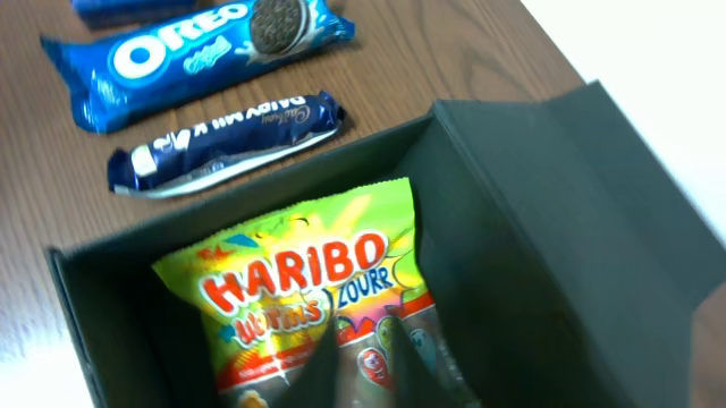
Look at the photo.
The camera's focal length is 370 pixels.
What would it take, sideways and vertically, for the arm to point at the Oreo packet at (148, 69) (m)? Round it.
0.13 to the left / 0.05 up
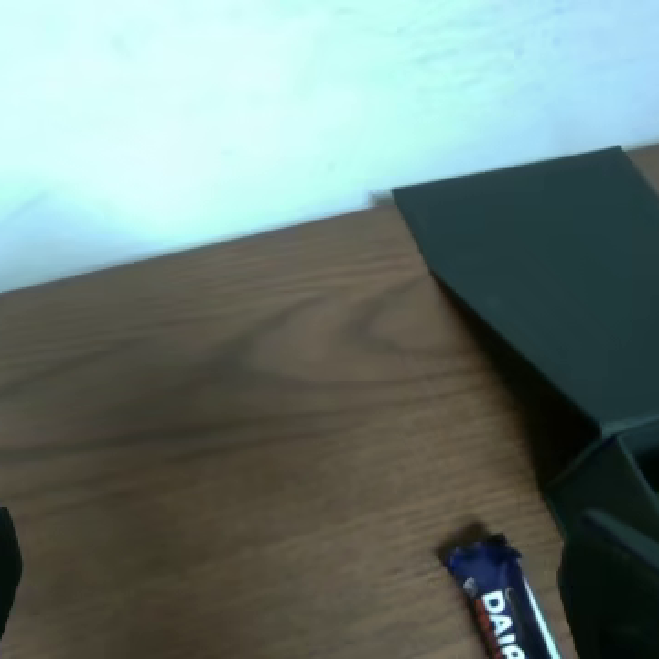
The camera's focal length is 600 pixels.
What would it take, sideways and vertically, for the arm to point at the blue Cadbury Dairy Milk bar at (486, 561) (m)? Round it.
0.10 to the right / 0.16 down
